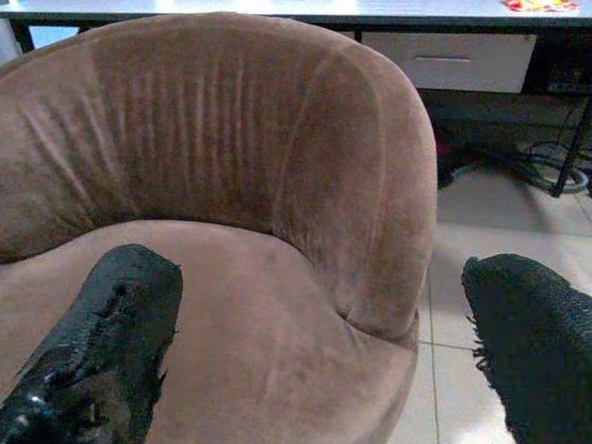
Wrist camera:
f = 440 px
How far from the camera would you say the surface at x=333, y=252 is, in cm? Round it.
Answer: 64
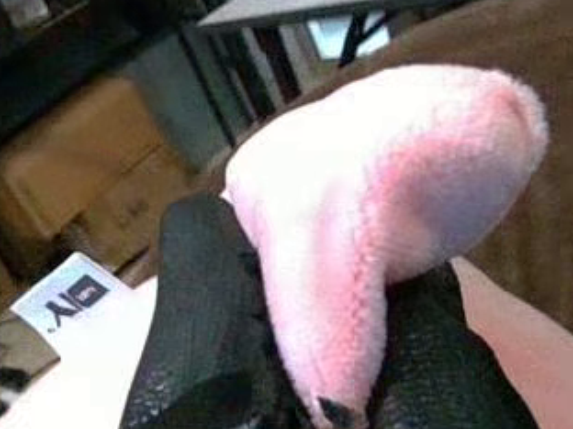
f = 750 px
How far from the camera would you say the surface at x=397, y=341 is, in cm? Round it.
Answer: 7
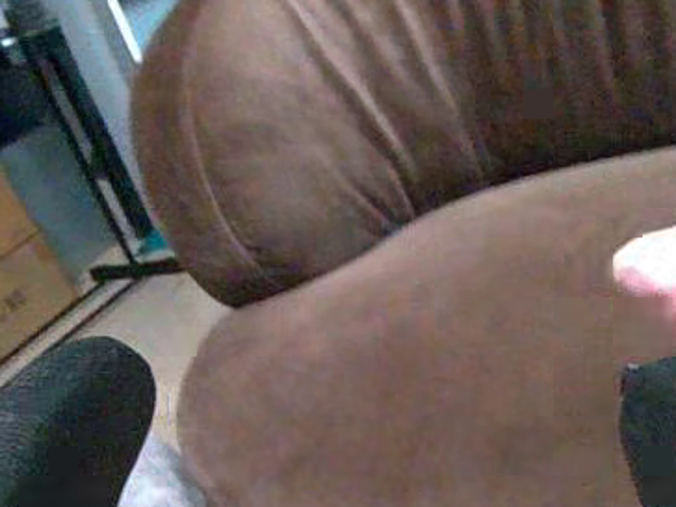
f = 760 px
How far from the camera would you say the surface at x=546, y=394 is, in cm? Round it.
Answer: 41
